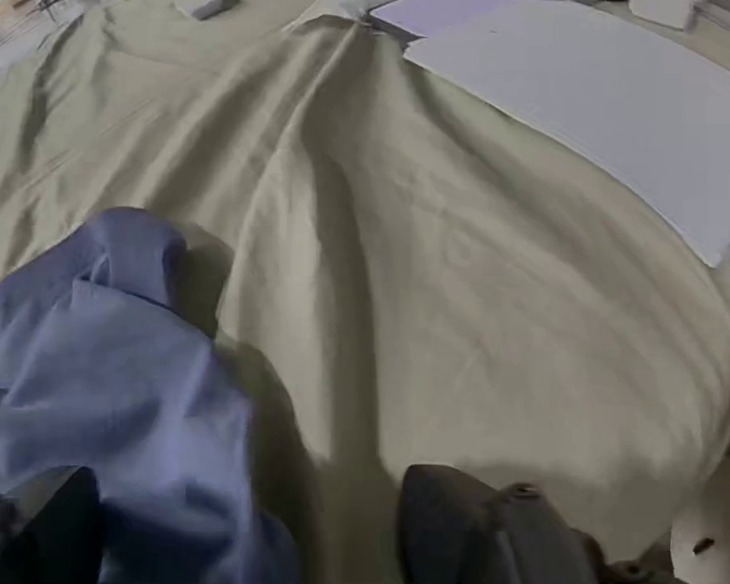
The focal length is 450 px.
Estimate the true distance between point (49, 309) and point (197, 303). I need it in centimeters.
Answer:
They're about 9.9 cm apart.
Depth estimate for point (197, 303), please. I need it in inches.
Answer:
6.7 in or so.
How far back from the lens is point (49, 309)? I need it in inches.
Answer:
Maybe 7.7 in.
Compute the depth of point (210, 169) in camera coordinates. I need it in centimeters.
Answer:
That's 21.6 cm.
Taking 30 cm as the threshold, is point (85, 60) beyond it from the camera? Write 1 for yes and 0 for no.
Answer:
1
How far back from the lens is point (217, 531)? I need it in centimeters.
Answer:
Somewhere near 12.0 cm.
